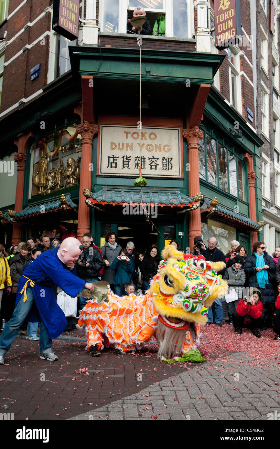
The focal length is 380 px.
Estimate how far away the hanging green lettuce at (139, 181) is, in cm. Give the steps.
Endpoints: (133, 181), (147, 181)
Real size ≈ 33.0 cm
Apparent size = 147 - 133 = 14 px
Distance = focal length · real size / apparent size = 380 · 33.0 / 14 = 895.7 cm
